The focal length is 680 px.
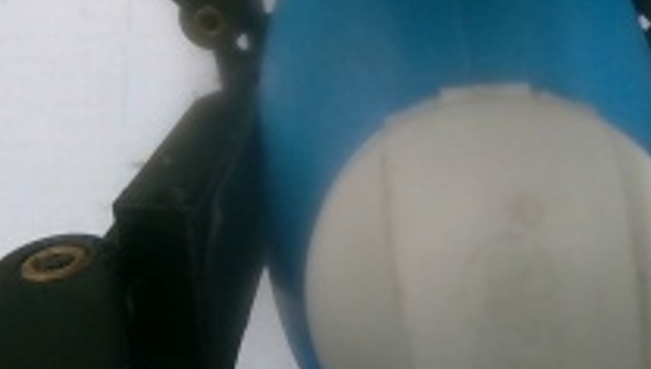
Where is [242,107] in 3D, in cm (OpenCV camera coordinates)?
(-1.2, -1.1, 9.7)

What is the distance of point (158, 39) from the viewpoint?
13.99 inches

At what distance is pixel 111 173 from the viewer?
1.192ft

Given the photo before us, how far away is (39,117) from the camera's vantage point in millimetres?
371

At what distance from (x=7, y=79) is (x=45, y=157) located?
1.87 inches

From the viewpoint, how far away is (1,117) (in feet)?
1.230

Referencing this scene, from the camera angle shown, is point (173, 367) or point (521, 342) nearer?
point (521, 342)

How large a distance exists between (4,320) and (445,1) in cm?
4.9

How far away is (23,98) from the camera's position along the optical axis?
0.372m

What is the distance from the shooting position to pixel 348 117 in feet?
0.246

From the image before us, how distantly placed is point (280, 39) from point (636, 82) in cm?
4.7

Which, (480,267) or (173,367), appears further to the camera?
(173,367)

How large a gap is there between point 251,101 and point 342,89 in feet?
0.091

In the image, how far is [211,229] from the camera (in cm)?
7.2

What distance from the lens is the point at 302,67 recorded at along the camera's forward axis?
0.084 metres

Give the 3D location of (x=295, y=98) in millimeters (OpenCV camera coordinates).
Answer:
(-4, -11, 85)

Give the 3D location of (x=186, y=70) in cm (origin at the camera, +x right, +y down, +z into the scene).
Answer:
(-7.1, -5.9, 35.2)

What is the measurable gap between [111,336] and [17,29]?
1.163 ft

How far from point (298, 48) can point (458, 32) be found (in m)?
0.030

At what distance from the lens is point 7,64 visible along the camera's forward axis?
1.223ft
